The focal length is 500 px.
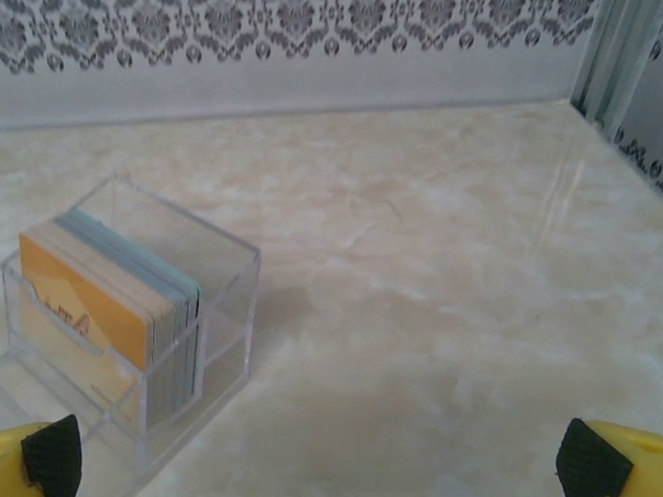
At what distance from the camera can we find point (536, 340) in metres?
0.254

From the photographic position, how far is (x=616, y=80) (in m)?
0.458

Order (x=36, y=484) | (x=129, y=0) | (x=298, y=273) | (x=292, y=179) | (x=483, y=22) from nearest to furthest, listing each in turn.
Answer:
(x=36, y=484), (x=298, y=273), (x=292, y=179), (x=129, y=0), (x=483, y=22)

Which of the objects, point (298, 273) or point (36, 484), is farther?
point (298, 273)

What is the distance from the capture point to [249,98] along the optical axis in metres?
0.457

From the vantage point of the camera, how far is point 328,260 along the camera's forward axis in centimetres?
29.9

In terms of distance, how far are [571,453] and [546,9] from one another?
449 millimetres

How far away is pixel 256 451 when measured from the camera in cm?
20.9

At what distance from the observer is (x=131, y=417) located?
0.622 ft

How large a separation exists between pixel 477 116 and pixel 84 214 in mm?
331

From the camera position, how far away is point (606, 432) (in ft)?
0.271

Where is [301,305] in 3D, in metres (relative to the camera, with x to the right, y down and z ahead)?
(-0.016, 0.031, 0.272)

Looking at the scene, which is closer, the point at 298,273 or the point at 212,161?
the point at 298,273

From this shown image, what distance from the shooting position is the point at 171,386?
196 millimetres

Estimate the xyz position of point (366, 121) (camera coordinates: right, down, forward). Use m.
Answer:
(0.029, -0.107, 0.426)

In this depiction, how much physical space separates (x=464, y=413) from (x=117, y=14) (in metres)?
0.396

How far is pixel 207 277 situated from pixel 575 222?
23.3 cm
